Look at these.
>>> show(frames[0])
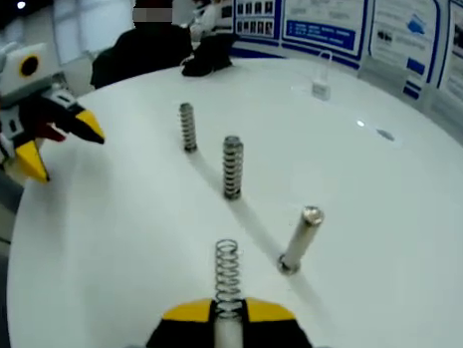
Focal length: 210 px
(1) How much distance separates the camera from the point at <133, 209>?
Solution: The range from the camera to the point at <133, 209> is 17.3 centimeters.
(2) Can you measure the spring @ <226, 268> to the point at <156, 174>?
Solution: The spring @ <226, 268> and the point at <156, 174> are 12.6 centimeters apart.
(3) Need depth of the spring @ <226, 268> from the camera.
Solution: The picture puts the spring @ <226, 268> at a depth of 13.0 centimeters.
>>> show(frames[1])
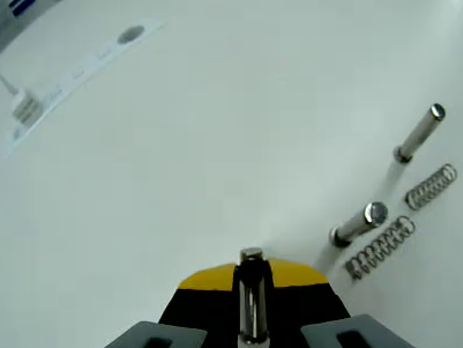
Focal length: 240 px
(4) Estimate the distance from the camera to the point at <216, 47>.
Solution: From the viewpoint of this photo, the point at <216, 47> is 23.0 centimeters away.
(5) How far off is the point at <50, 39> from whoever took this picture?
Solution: The depth of the point at <50, 39> is 34.5 centimeters.
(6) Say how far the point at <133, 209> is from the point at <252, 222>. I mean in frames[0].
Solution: The point at <133, 209> and the point at <252, 222> are 10.6 centimeters apart.
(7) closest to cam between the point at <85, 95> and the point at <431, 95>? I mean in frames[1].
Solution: Weighing the point at <85, 95> against the point at <431, 95> for camera distance, the nearer is the point at <431, 95>.
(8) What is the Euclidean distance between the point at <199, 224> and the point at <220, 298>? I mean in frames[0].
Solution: Between the point at <199, 224> and the point at <220, 298>, the distance is 6.3 centimeters.
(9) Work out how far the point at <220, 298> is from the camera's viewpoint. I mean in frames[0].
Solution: From the look of it, the point at <220, 298> is 11.5 centimeters from the camera.
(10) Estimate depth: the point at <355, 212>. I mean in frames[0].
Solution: The range from the camera to the point at <355, 212> is 17.2 centimeters.
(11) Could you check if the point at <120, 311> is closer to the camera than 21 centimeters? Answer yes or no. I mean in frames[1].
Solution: Yes.
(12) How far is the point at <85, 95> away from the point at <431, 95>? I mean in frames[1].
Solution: From the point at <85, 95> to the point at <431, 95> it is 36.9 centimeters.
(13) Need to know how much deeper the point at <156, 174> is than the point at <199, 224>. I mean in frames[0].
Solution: From the camera, the point at <156, 174> is more distant than the point at <199, 224> by 4.8 centimeters.
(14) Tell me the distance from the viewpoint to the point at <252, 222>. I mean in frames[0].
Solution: The estimated depth of the point at <252, 222> from the camera is 16.5 centimeters.
